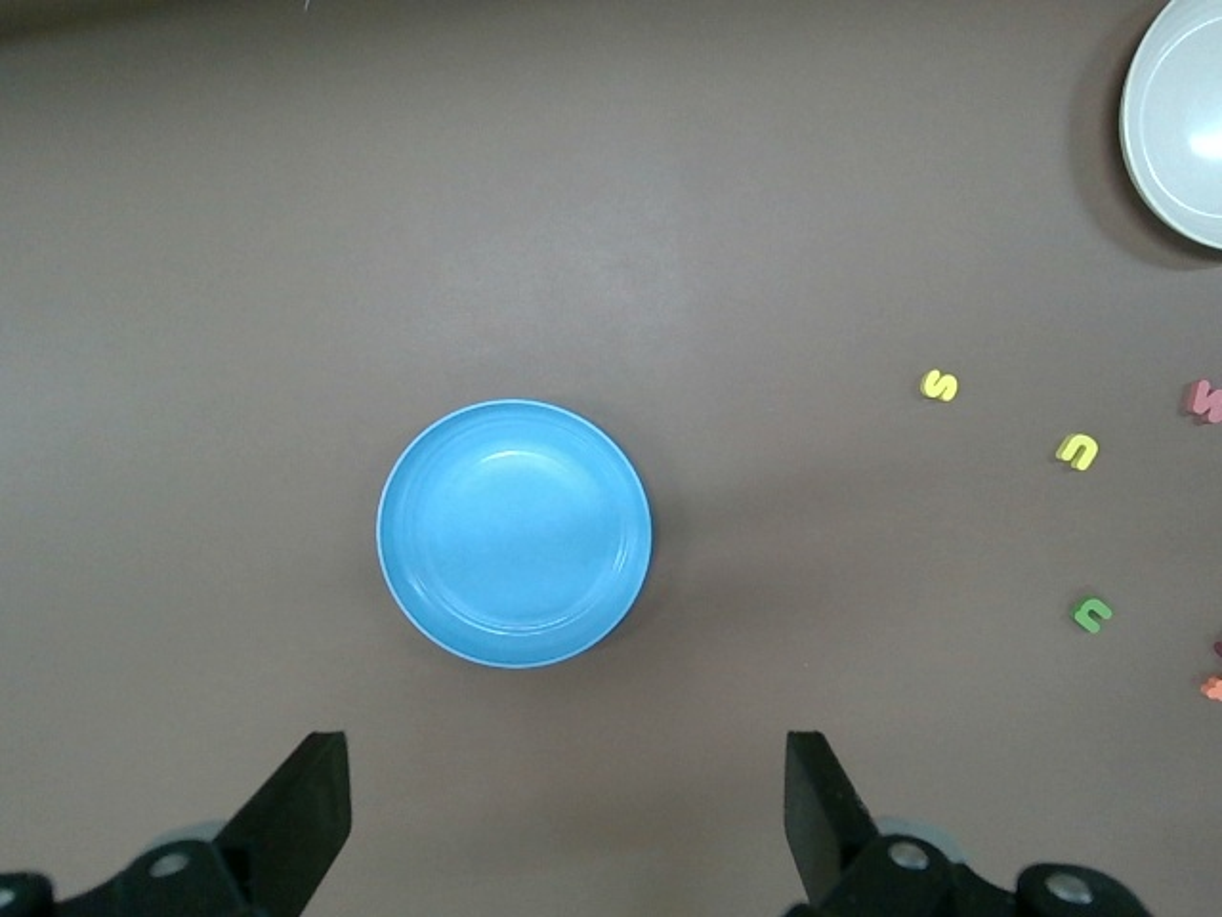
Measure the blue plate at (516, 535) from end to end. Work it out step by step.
Real span ~ 19.7 cm
Endpoints: (379, 534), (650, 534)
Span in the image = 650 - 379 = 271 px
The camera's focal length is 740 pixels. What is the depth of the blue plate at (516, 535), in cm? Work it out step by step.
Distance = focal length * real span / span in the image = 740 * 19.7 / 271 = 53.8 cm
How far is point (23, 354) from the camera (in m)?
0.537
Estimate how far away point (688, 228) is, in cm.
53.5
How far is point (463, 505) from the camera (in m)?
0.548
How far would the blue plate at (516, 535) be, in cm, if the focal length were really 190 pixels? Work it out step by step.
Distance = focal length * real span / span in the image = 190 * 19.7 / 271 = 13.8 cm
